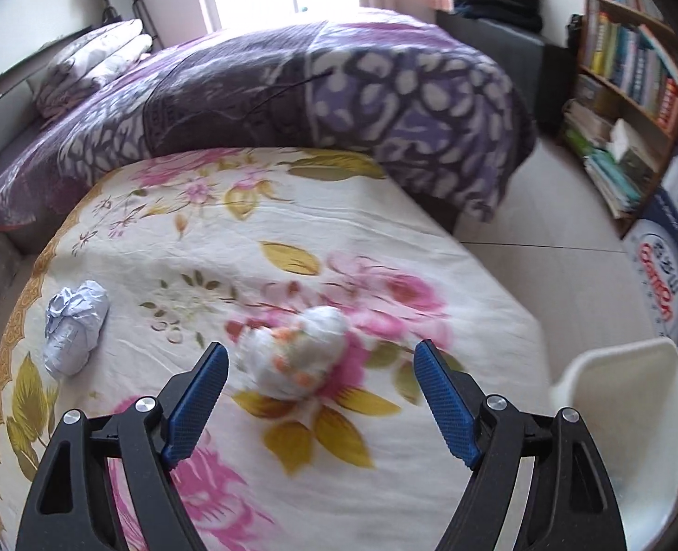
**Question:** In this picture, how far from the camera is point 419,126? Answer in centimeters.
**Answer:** 30.1 cm

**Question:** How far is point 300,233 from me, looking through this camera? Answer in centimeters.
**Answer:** 22.1 cm

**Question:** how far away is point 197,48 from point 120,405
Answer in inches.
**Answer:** 39.9 in

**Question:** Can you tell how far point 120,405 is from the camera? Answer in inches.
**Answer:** 5.8 in

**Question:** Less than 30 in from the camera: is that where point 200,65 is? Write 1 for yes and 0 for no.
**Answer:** 1

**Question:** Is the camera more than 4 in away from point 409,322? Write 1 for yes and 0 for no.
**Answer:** 1

